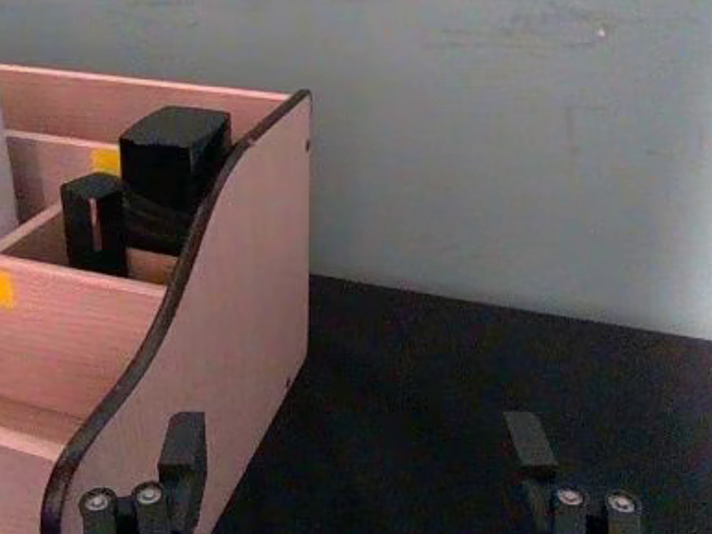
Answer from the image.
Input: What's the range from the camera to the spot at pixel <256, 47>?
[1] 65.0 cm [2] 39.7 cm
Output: 2
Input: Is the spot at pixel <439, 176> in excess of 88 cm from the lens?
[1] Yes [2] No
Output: 2
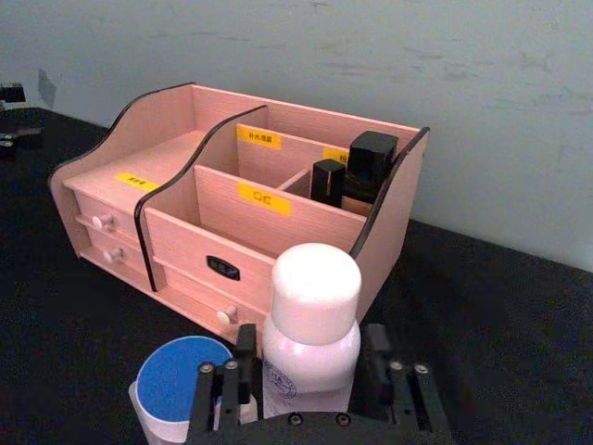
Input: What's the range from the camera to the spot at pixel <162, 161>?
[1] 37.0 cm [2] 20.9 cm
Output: 1
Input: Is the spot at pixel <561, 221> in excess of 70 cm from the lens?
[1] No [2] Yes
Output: 1
